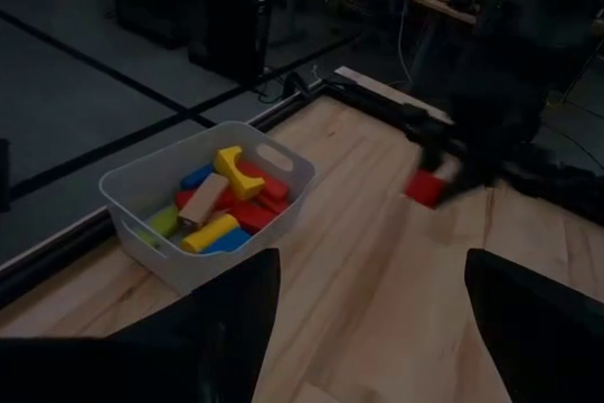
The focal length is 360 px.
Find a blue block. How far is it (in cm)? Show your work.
Location: (190, 183)
Opposite edges: (181, 187), (214, 169)
Size in pixels = sqrt((214 - 181)^2 + (187 - 169)^2) = 38 px
Physical size: about 4.4 cm
Distance from the camera = focal length * physical size / size in pixels = 360 * 4.4 / 38 = 41.7 cm
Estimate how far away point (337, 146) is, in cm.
63.6
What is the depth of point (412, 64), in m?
3.05
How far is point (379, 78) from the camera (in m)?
3.19
